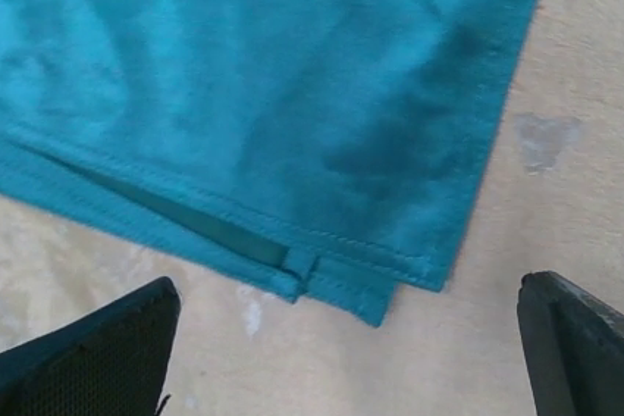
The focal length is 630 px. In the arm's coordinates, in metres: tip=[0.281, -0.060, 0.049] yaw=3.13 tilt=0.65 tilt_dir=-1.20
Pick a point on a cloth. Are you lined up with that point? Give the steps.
Cloth: at (172, 25)
Where the gripper would land if lowered vertically: (397, 243)
Offset right in the image ≈ -0.067 m
Offset up in the image ≈ 0.061 m
Image right, in the arm's axes = (cos(yaw), sin(yaw)) = (cos(3.13), sin(3.13)) = (-1.000, 0.012)
Image up, in the arm's axes = (-sin(yaw), cos(yaw)) = (-0.012, -1.000)
Move = offset right × image right + offset up × image up = -0.067 × (-1.000, 0.012) + 0.061 × (-0.012, -1.000) = (0.066, -0.062) m
New position = tip + move = (0.281, -0.060) + (0.066, -0.062) = (0.347, -0.122) m
Length of the move = √(0.066² + (-0.062)²) = 0.091 m
Lined up (within 0.02 m)? 0.091 ≥ 0.02, so no
